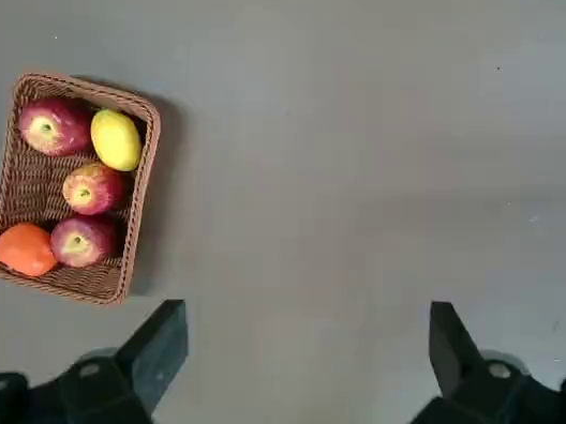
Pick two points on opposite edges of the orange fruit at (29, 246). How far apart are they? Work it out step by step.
True size ≈ 6.2 cm
Opposite edges: (17, 270), (39, 227)
Size in pixels = sqrt((39 - 17)^2 + (270 - 227)^2) = 48 px
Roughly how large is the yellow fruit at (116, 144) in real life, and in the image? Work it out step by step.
True size ≈ 7.7 cm
Opposite edges: (116, 112), (116, 169)
Size in pixels = 169 - 112 = 57 px
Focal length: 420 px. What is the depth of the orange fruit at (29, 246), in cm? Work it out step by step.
Depth = focal length * true size / size in pixels = 420 * 6.2 / 48 = 54.2 cm
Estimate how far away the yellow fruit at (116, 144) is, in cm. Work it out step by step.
Depth = focal length * true size / size in pixels = 420 * 7.7 / 57 = 56.7 cm
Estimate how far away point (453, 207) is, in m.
0.613
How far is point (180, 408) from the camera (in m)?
0.666
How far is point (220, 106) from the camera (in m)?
0.596
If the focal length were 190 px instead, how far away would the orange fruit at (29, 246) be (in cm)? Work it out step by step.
Depth = focal length * true size / size in pixels = 190 * 6.2 / 48 = 24.5 cm
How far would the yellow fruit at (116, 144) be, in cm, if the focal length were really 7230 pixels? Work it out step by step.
Depth = focal length * true size / size in pixels = 7230 * 7.7 / 57 = 976.7 cm
